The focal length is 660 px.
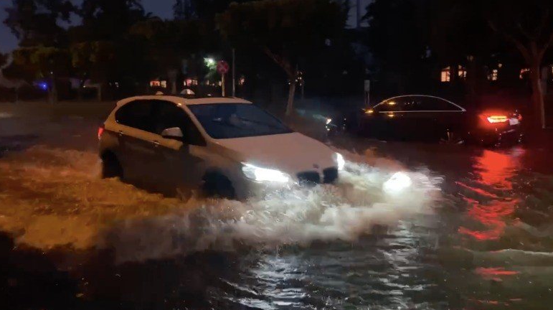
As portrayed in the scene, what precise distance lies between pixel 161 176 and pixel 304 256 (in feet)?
10.1

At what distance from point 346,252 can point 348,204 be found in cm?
190

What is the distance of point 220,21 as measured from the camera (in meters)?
27.2

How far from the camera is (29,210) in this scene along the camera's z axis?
28.6 feet

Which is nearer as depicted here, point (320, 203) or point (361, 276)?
point (361, 276)

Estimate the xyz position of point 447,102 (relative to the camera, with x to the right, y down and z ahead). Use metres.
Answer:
(4.19, -1.28, 16.13)

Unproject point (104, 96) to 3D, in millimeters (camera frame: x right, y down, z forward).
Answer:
(-14338, -4870, 54976)

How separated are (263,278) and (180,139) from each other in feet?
10.2

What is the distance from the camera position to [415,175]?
1161cm

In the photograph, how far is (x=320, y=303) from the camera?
519 centimetres

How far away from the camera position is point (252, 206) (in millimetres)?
7699

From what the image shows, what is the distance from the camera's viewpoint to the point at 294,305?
515 cm

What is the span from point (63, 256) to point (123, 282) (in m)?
1.15

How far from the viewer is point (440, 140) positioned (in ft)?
53.6

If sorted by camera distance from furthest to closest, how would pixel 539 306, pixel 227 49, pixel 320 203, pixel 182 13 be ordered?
pixel 182 13
pixel 227 49
pixel 320 203
pixel 539 306

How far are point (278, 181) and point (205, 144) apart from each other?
1.12 m

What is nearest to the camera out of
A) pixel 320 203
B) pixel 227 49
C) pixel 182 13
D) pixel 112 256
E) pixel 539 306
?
pixel 539 306

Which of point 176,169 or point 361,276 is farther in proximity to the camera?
point 176,169

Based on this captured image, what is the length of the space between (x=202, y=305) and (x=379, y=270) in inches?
69.4

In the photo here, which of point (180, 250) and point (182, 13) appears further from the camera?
point (182, 13)

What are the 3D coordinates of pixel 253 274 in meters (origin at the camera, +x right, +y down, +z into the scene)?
(-0.21, 1.07, 5.92)

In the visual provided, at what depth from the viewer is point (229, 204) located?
7799 millimetres

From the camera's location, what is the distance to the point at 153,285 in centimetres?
560
